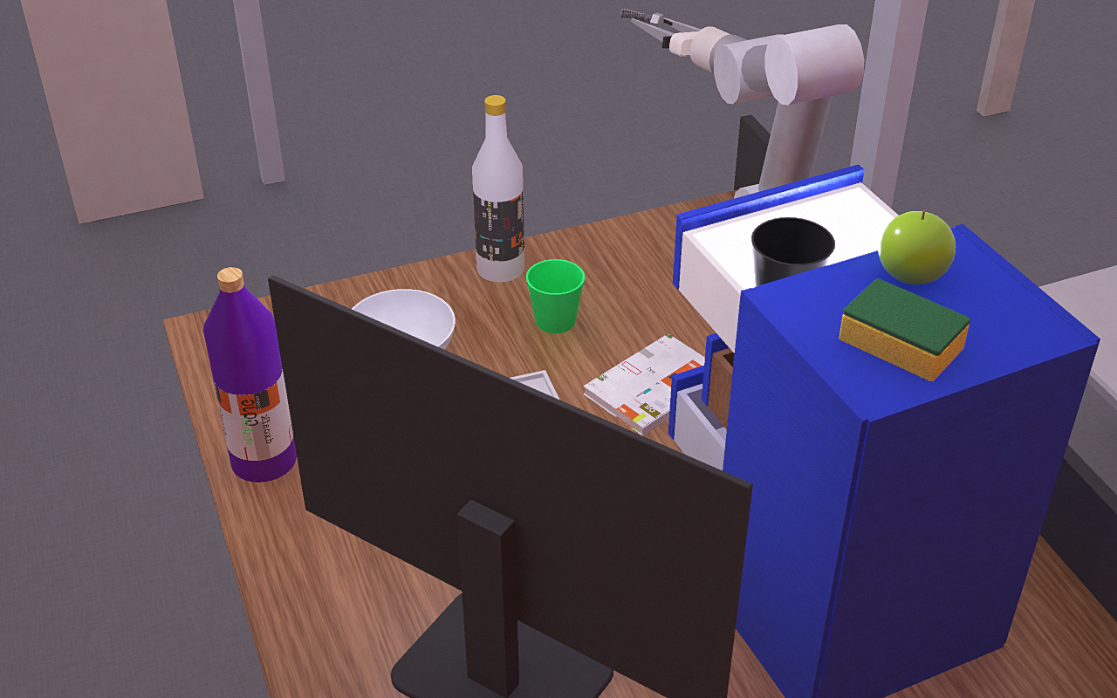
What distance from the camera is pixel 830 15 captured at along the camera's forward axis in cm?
457.9

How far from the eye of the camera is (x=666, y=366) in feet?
6.757

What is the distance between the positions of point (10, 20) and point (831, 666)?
3892 millimetres

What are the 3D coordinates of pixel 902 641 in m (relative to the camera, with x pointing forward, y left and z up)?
(1.578, -0.379, -0.322)

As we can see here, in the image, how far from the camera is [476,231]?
7.228ft

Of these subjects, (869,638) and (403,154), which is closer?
(869,638)

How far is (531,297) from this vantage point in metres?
2.119

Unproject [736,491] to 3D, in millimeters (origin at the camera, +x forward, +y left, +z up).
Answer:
(1256, -156, -125)

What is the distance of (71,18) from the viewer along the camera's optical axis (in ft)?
11.005

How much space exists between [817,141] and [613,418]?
0.477m

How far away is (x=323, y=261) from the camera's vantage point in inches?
140.36

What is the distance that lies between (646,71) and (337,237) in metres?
1.187

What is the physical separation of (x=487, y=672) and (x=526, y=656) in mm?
69

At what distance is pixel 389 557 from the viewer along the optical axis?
1800 millimetres

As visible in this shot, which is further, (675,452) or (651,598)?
(651,598)

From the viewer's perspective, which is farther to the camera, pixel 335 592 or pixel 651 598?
pixel 335 592

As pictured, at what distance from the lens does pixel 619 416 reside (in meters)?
1.996
